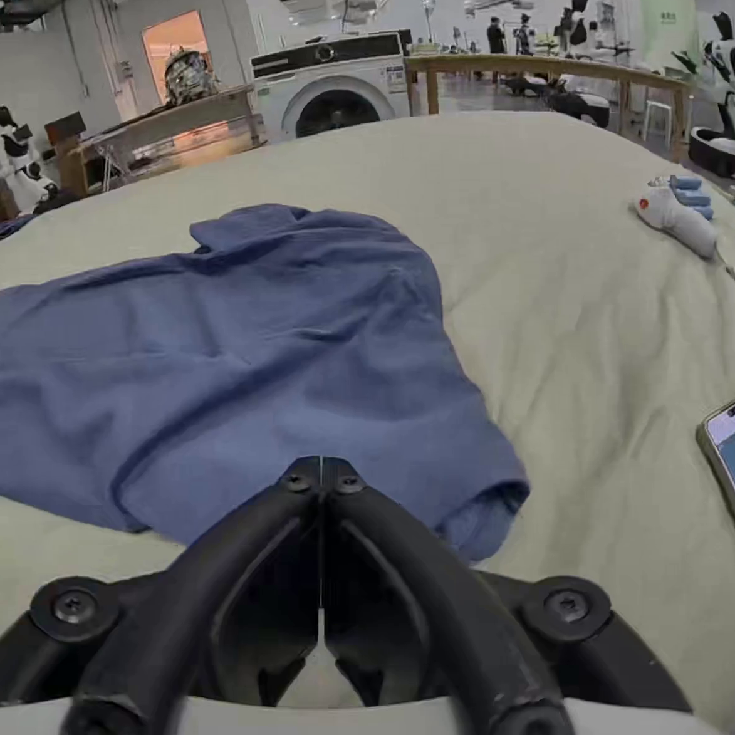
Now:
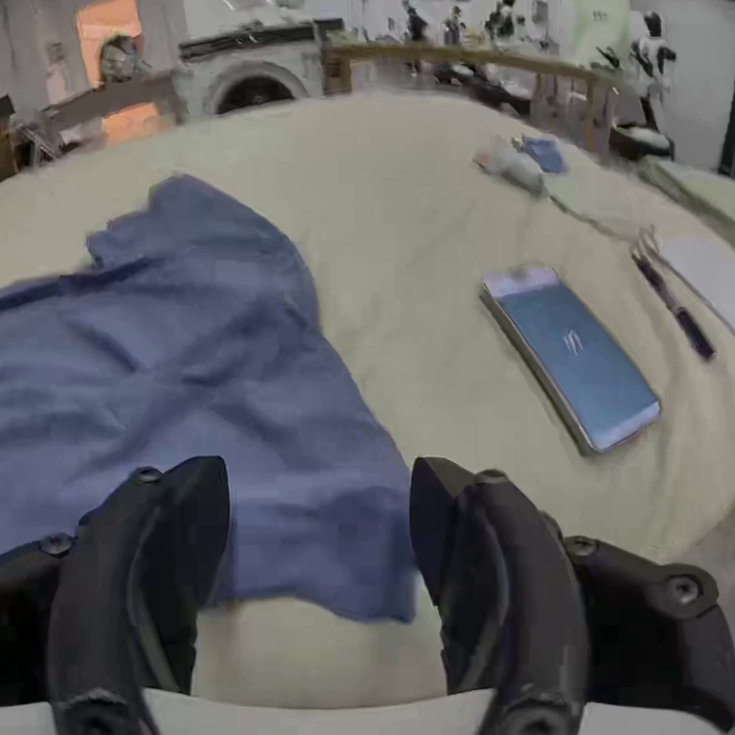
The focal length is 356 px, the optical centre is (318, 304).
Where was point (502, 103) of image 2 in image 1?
[582, 114]
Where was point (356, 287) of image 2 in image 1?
[560, 435]
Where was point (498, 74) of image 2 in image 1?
[574, 83]
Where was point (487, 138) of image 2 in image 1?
[621, 170]
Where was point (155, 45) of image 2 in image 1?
[225, 62]
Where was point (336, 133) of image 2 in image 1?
[452, 160]
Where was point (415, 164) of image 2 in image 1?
[566, 210]
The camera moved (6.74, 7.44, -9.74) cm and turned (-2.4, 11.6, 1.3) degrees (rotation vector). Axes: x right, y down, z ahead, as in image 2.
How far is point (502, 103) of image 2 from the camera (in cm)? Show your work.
In image 1: (582, 114)
Lens distortion: too large to triangulate
Depth by eye ≈ 325.9 cm
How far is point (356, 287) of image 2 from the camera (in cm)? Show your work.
In image 1: (560, 435)
Lens distortion: too large to triangulate
Depth by eye ≈ 27.8 cm
